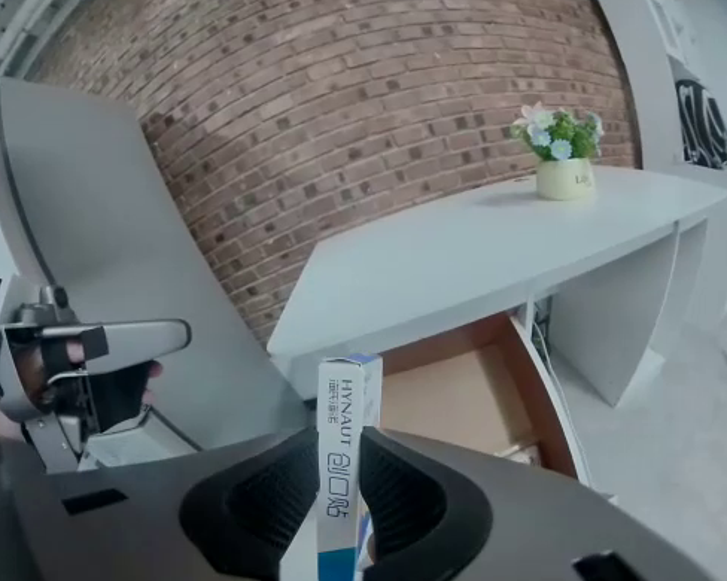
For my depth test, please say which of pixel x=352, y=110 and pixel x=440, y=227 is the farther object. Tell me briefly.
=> Pixel x=352, y=110 lies farther out.
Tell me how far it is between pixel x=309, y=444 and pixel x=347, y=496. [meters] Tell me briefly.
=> About 0.039 meters.
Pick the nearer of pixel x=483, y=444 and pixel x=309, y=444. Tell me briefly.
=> Pixel x=309, y=444 is nearer the lens.
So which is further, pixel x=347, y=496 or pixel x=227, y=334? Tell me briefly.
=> Pixel x=227, y=334, by depth.
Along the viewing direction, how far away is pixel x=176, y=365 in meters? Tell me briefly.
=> Its depth is about 0.423 meters.
